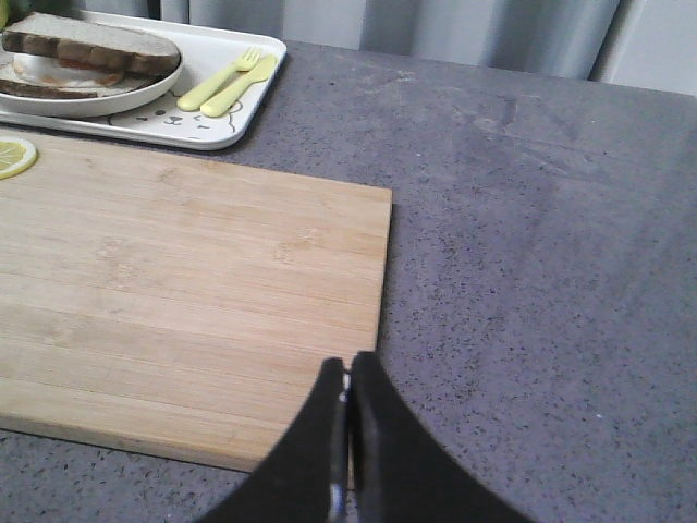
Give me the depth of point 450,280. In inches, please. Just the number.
14.9
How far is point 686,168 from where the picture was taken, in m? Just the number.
0.542
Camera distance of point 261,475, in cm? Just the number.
7.2
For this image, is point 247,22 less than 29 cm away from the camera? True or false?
false
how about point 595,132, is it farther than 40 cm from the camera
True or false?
true
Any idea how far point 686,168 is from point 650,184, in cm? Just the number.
6.6
